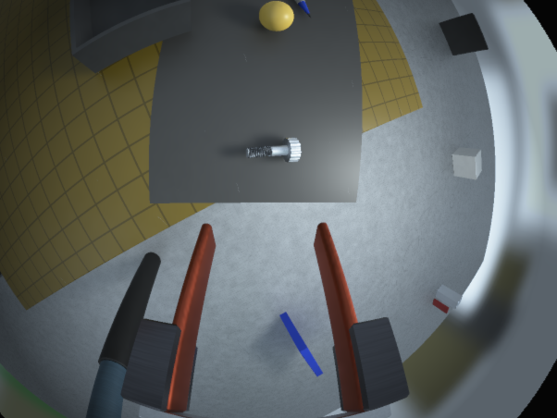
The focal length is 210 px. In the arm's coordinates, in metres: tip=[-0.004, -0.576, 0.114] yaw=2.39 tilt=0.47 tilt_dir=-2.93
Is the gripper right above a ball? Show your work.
Ball: at (276, 16)
Spot straight below the gripper: (228, 189)
Gap right in the picture: about 0.065 m
Gap up in the picture: about 0.279 m
Picture right, in the arm's axes = (cos(yaw), sin(yaw)) = (cos(2.39), sin(2.39)) = (-0.731, 0.683)
Picture up, in the arm's axes = (-sin(yaw), cos(yaw)) = (-0.683, -0.731)
Move = gap right * picture right + gap up * picture up = 0.065 * (-0.731, 0.683) + 0.279 * (-0.683, -0.731) = (-0.238, -0.160) m
Target = tip + move = (-0.004, -0.576) + (-0.238, -0.160) = (-0.242, -0.736) m
Distance to move = sqrt((-0.238)^2 + (-0.160)^2) = 0.287 m
Lined up (within 0.02 m)? 0.287 >= 0.02, so no
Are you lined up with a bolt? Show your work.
Bolt: at (286, 150)
Spot straight below the gripper: (228, 189)
Gap right in the picture: about 0.084 m
Gap up in the picture: about 0.059 m
Picture right, in the arm's axes = (cos(yaw), sin(yaw)) = (cos(2.39), sin(2.39)) = (-0.731, 0.683)
Picture up, in the arm's axes = (-sin(yaw), cos(yaw)) = (-0.683, -0.731)
Move = gap right * picture right + gap up * picture up = 0.084 * (-0.731, 0.683) + 0.059 * (-0.683, -0.731) = (-0.102, 0.014) m
Target = tip + move = (-0.004, -0.576) + (-0.102, 0.014) = (-0.106, -0.562) m
Distance to move = sqrt((-0.102)^2 + 0.014^2) = 0.103 m
Lined up (within 0.02 m)? 0.103 >= 0.02, so no
